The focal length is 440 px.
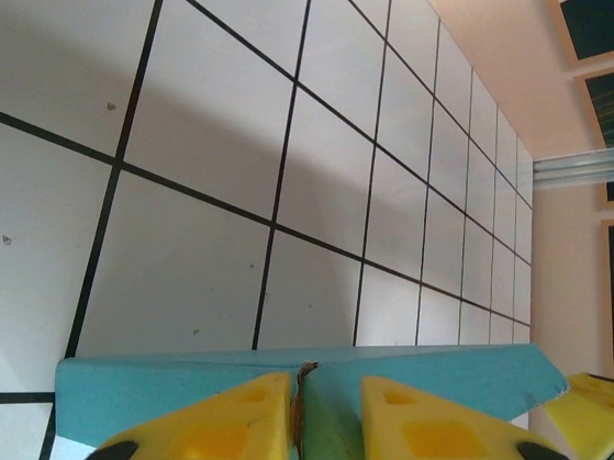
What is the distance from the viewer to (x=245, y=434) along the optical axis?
0.224ft

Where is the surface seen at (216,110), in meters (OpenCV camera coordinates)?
(-0.049, -0.066, 0.241)

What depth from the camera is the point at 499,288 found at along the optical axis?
584 mm

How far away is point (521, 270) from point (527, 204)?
0.403 feet

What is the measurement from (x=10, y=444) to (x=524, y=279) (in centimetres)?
69.8

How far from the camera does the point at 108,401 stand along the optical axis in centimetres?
14.9

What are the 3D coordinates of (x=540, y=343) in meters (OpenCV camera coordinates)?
(0.390, 0.188, 0.707)

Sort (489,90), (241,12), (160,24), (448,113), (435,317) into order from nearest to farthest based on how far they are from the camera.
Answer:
(160,24)
(241,12)
(435,317)
(448,113)
(489,90)

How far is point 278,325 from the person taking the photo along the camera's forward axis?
266mm

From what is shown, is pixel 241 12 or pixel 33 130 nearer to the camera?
pixel 33 130

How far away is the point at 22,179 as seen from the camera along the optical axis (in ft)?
0.551

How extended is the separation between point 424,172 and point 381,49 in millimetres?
124

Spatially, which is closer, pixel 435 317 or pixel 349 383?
pixel 349 383

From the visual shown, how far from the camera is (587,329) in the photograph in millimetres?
674

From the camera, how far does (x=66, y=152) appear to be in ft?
0.593

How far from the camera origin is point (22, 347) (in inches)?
6.45

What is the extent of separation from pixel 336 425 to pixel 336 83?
285mm

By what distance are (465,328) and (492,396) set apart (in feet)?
1.148

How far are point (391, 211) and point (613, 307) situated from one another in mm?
517

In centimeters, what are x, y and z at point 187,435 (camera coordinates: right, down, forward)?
(-1.9, 3.2, 6.8)

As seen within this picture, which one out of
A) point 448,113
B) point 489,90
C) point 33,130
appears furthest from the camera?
point 489,90

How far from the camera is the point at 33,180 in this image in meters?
0.171

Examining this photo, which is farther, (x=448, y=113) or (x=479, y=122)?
(x=479, y=122)
